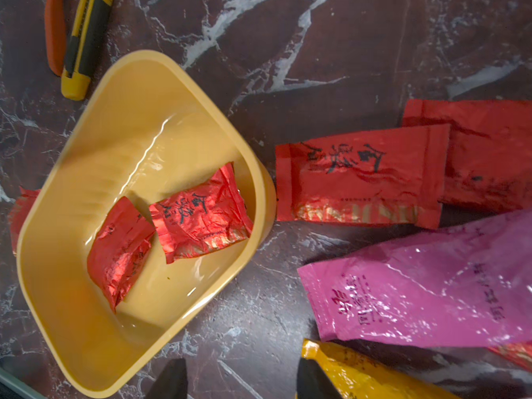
1. How far across, left or right, is the yellow-and-black utility knife seen at (94, 6) from the jaws? No need to be exact.
For the yellow-and-black utility knife seen at (94, 6): 0.15 m left.
2. Please estimate how far the yellow-and-black utility knife seen at (94, 6) lies ahead of the gripper tips along its pointing axis. No need to be exact.
About 0.26 m along the axis.
3. Which way should I jog the tool to line it up with the red tea bag seen at (200, 219), left or right?
The answer is left.
